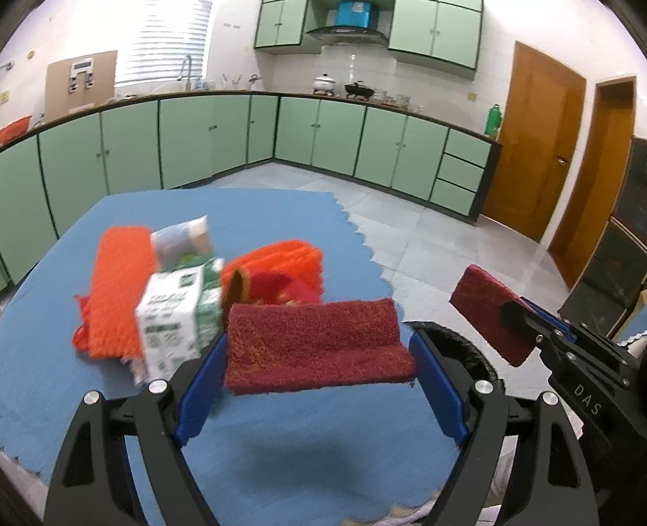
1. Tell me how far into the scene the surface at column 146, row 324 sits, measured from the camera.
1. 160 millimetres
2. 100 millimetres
1. 160 millimetres
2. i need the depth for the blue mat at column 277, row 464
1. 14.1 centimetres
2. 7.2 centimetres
1. 14.1 centimetres
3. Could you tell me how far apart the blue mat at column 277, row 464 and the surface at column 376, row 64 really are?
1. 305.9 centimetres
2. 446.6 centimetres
1. 305.9 centimetres
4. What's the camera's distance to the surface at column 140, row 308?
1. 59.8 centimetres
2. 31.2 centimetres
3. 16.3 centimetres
3. 16.3 centimetres
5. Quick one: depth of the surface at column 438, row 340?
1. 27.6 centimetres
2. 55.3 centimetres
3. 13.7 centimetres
2. 55.3 centimetres
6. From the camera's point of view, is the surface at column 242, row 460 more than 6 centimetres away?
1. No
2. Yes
2. Yes
